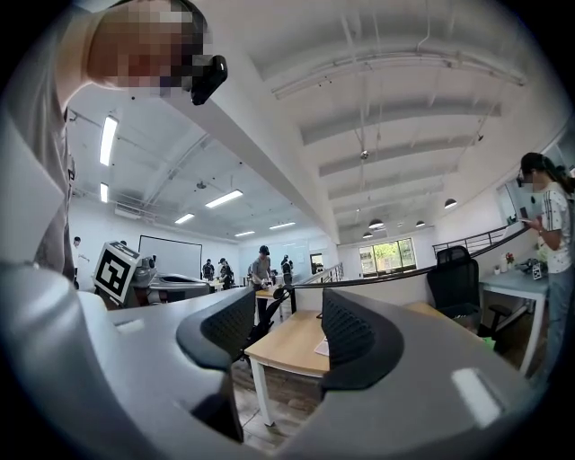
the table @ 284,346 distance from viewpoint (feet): 2.1
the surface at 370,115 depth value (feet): 6.4
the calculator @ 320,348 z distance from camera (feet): 1.9
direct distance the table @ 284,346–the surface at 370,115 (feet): 11.6
